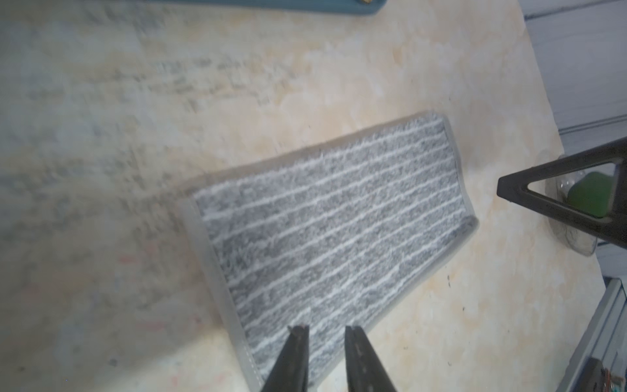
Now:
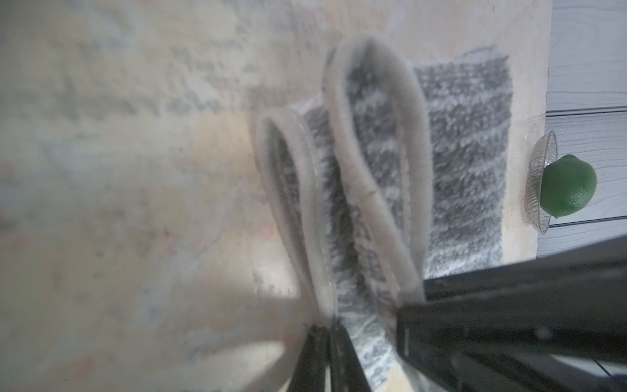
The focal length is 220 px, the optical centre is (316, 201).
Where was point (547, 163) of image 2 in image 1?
[572, 183]
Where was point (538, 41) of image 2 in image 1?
[522, 83]
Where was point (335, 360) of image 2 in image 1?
on the gripper
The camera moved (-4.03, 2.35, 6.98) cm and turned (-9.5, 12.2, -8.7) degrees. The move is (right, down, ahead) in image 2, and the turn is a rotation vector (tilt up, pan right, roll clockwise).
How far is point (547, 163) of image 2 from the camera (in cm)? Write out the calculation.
In image 1: (572, 183)
Lens distortion: small
Corrected for the turn = (572, 183) rotated by (9.5, -12.2, 8.7) degrees = (487, 182)
Disparity in x = 487 - 547 = -60 px
Pixels from centre = 487 - 316 = 171 px
Depth = (focal length * move right - pixels from centre * move ahead) / disparity = (220 * (-4.03) - 171 * 6.98) / (-60) = (-886.6 - 1193.58) / (-60) = -2080.18 / (-60) = 34.7 cm
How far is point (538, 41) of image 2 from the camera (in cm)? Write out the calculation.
In image 1: (522, 83)
Lens distortion: small, but non-square pixels can throw off triangulation
Depth by eye ≈ 31.3 cm
